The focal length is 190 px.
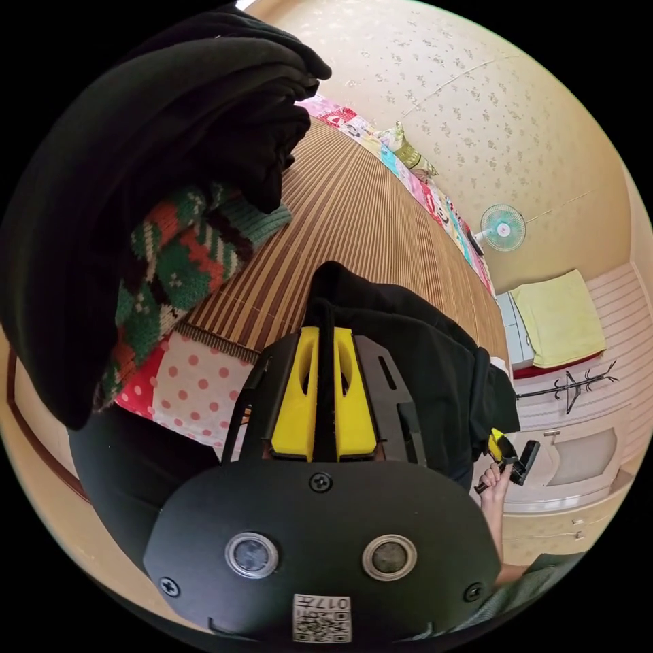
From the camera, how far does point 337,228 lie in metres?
0.33

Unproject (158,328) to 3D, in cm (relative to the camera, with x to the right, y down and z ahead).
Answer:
(-15.2, -0.4, 13.1)

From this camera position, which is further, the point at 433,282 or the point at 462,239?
the point at 462,239

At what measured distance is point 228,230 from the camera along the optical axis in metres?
0.19

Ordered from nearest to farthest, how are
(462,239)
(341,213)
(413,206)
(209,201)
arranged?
(209,201), (341,213), (413,206), (462,239)

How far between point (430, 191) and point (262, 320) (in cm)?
153.0

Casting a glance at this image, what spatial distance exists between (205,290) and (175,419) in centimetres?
14.1

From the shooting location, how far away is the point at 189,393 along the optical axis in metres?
0.16

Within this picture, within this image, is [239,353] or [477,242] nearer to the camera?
[239,353]

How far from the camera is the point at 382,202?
0.49 meters

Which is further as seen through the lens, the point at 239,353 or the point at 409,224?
the point at 409,224

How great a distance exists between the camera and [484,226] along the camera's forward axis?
121.1 centimetres

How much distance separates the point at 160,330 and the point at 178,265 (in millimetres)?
69

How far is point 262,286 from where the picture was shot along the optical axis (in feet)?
0.73

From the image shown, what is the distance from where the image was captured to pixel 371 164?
0.57 m

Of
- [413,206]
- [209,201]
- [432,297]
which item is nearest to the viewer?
[209,201]

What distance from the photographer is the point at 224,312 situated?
0.19 meters

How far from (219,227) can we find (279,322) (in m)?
0.14

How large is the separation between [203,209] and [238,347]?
152mm

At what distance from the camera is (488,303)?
3.192 ft

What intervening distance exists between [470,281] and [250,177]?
1.10 m

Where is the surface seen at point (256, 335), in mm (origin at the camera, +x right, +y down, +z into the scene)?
(-79, 4, 202)

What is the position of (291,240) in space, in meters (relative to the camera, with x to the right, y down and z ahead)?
(-0.055, -0.137, 0.264)
